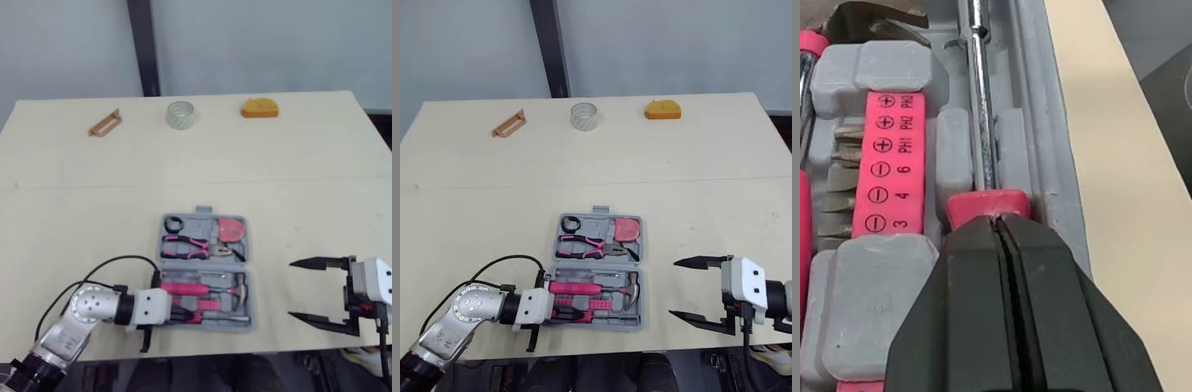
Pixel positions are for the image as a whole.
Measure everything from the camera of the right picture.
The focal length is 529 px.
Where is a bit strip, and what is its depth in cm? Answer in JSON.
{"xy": [888, 160], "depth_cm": 12.0}
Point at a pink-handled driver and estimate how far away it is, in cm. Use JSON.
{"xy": [974, 68], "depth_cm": 14.0}
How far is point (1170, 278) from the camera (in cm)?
11.8
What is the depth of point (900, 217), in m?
0.111
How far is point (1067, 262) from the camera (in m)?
0.075
